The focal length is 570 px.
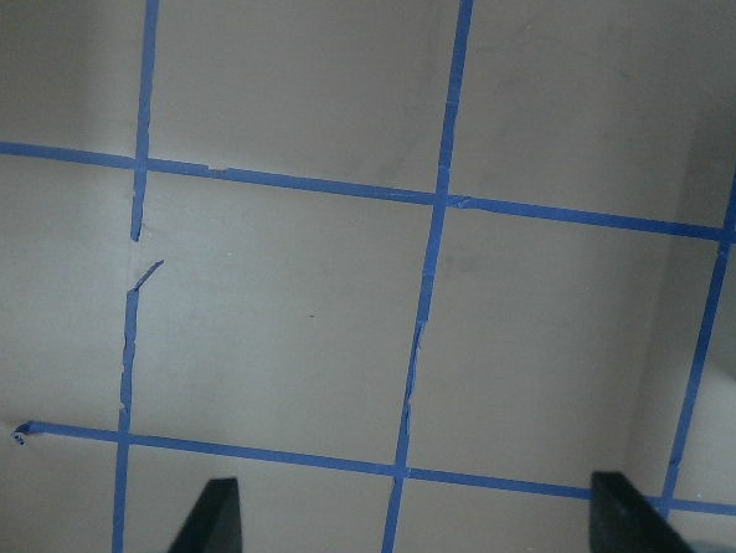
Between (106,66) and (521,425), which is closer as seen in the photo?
(106,66)

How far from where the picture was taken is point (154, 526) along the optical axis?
526 mm

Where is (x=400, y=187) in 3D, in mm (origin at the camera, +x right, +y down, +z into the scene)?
(26, -73, 470)

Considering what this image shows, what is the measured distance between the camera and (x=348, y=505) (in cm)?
51.7

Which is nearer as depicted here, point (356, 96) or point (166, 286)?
point (356, 96)

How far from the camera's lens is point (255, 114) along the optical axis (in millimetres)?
464

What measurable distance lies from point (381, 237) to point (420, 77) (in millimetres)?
131

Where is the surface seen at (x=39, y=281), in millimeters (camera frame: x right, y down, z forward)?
(-281, 4, 491)

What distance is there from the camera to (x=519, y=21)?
44.7cm

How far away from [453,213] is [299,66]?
0.558 feet

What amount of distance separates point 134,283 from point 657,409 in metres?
0.46

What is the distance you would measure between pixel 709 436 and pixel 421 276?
0.954ft

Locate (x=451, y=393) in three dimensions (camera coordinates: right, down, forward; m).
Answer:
(0.072, 0.101, 0.498)

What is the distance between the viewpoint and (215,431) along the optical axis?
0.51 meters

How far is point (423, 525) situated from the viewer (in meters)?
0.52

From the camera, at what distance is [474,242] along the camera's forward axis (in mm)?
476

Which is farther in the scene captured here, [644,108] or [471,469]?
[471,469]

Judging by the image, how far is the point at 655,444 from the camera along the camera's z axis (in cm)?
50.1

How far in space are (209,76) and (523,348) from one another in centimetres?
34.3

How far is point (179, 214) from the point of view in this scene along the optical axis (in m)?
0.48

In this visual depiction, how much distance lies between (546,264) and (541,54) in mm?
167
